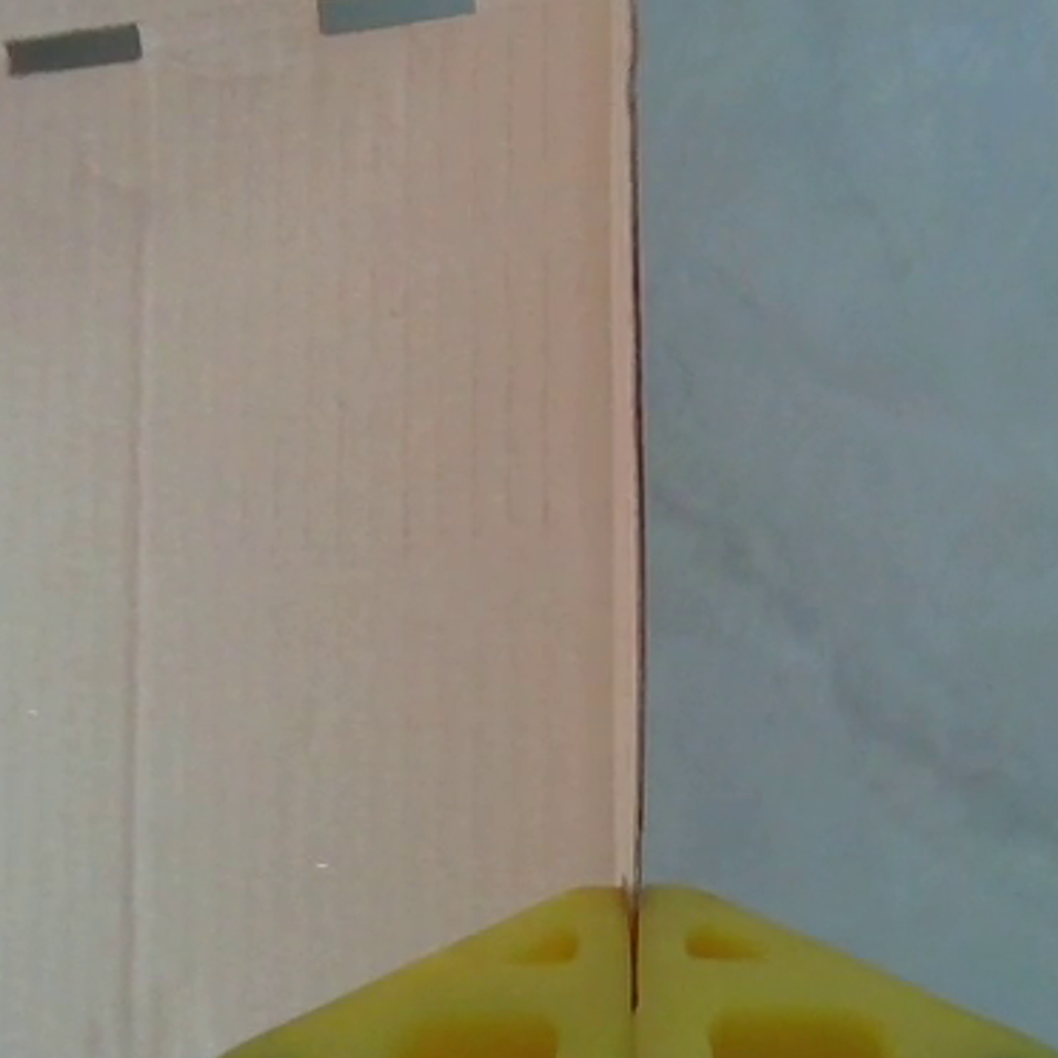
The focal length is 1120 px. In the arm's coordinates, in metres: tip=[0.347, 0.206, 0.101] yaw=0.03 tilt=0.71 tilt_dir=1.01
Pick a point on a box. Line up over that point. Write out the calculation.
Box: pixel (181, 460)
Going straight down, the gripper lands at: (487, 874)
Error right in the picture ≈ -0.033 m
Error up in the picture ≈ 0.048 m
Picture right, in the arm's axes = (cos(yaw), sin(yaw)) = (cos(0.03), sin(0.03)) = (1.000, 0.030)
Picture up, in the arm's axes = (-sin(yaw), cos(yaw)) = (-0.030, 1.000)
Move = error right · picture right + error up · picture up = -0.033 · (1.000, 0.030) + 0.048 · (-0.030, 1.000) = (-0.034, 0.047) m
Goal = tip + move = (0.347, 0.206) + (-0.034, 0.047) = (0.313, 0.253) m
Length of the move = √((-0.034)² + 0.047²) = 0.058 m
Lined up to begin with (within 0.02 m)? 0.058 ≥ 0.02, so no
